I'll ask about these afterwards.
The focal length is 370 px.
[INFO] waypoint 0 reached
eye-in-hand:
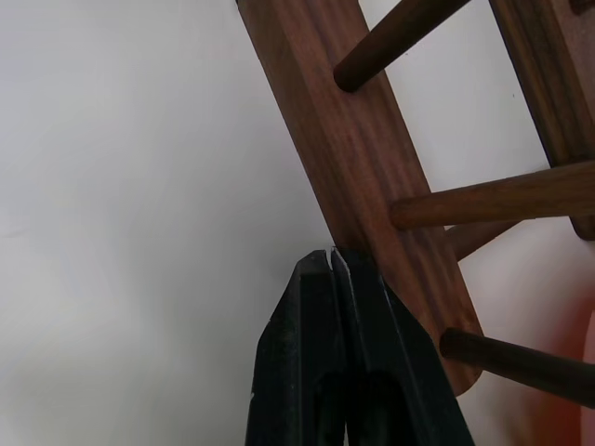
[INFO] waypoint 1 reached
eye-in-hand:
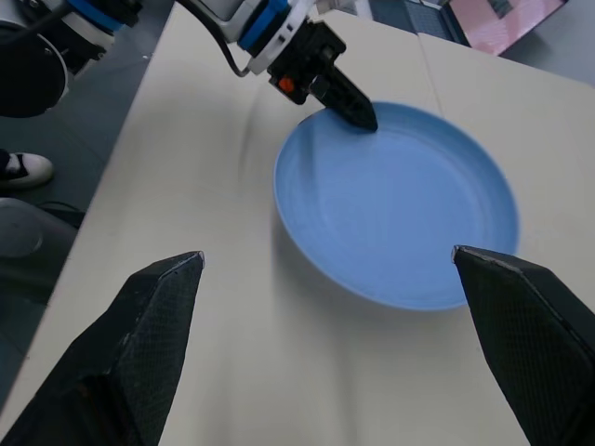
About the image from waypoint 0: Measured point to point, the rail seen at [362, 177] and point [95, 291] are 7.4 centimeters apart.
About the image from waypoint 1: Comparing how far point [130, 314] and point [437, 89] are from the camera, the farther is point [437, 89].
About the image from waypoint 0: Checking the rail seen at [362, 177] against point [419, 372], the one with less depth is point [419, 372].
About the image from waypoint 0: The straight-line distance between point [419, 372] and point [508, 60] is 14.9 centimeters.
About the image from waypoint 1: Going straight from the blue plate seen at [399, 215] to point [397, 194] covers 2.0 centimeters.
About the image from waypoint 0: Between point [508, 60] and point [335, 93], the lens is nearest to point [335, 93].
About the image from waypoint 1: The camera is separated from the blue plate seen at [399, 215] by 31.0 centimeters.
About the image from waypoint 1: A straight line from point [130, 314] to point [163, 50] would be 41.0 centimeters long.
